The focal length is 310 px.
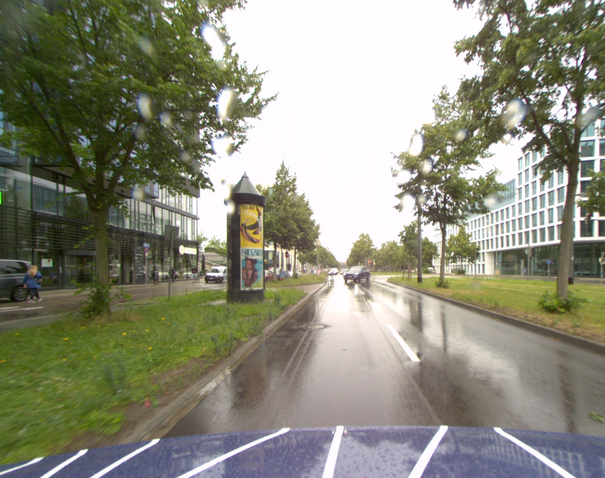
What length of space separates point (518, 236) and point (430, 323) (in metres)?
74.3

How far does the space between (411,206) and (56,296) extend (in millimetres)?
20912

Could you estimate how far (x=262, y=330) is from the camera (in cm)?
770

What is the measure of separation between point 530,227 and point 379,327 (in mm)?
71548

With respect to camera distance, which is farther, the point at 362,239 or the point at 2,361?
the point at 362,239

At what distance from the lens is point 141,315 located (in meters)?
10.1

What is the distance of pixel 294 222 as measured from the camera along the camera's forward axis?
27.8m

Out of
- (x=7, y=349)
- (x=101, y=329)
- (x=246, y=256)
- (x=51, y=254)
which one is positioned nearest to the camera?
(x=7, y=349)

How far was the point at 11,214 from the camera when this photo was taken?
21975 millimetres

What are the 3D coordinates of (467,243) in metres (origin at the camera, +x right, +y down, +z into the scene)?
(38.17, 0.88, 66.64)

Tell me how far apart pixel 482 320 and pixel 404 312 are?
8.09 feet

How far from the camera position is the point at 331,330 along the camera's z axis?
7.78 meters

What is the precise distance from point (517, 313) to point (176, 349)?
8359 mm

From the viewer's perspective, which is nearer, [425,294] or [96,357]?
[96,357]

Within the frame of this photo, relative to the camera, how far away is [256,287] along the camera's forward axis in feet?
41.0

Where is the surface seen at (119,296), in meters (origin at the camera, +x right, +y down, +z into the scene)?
(-4.82, 1.60, 8.85)

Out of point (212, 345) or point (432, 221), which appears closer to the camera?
point (212, 345)

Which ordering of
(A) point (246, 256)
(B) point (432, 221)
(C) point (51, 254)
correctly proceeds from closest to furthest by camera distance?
1. (A) point (246, 256)
2. (B) point (432, 221)
3. (C) point (51, 254)

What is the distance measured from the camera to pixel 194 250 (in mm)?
40175

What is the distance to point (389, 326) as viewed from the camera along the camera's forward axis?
7841 mm

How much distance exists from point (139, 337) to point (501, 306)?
10.4 m

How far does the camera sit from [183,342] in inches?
230

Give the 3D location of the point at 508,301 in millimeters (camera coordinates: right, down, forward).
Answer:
(8121, 2403, 10916)
